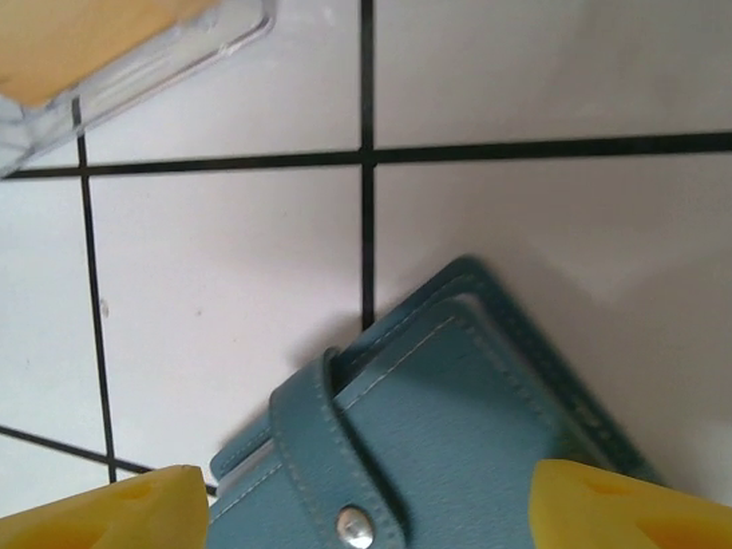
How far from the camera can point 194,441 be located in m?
0.163

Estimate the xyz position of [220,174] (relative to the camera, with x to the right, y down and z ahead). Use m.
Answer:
(-0.040, -0.027, 0.146)

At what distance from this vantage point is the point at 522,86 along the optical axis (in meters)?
0.112

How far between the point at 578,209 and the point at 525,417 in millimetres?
44

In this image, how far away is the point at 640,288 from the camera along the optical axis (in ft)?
0.351

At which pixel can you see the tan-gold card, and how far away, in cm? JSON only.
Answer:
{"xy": [76, 23], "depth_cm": 13.6}

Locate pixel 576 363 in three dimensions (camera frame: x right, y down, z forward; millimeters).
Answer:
(45, 19, 114)

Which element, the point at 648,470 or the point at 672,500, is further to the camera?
the point at 648,470

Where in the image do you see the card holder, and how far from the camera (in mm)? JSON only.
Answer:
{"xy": [463, 477], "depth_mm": 105}

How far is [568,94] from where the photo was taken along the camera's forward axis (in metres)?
0.108

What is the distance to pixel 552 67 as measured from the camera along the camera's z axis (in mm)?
109

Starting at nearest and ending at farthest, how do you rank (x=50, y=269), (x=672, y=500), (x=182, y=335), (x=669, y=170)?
(x=672, y=500), (x=669, y=170), (x=182, y=335), (x=50, y=269)

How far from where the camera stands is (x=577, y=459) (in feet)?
0.318

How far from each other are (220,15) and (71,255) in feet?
0.309

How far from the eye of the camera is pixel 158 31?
14.3cm

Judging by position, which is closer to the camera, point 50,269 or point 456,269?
point 456,269

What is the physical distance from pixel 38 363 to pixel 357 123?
152mm

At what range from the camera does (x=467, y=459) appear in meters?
0.105

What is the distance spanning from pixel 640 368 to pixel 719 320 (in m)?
0.017
